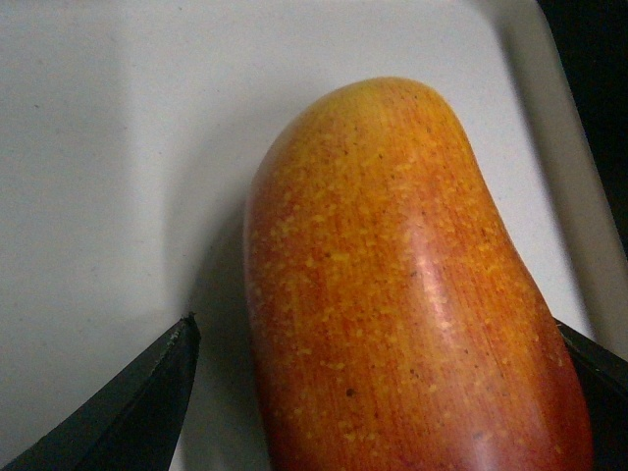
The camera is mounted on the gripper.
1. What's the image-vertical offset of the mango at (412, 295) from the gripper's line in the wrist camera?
Up: 33 mm
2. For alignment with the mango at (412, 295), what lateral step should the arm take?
Right: 5 mm
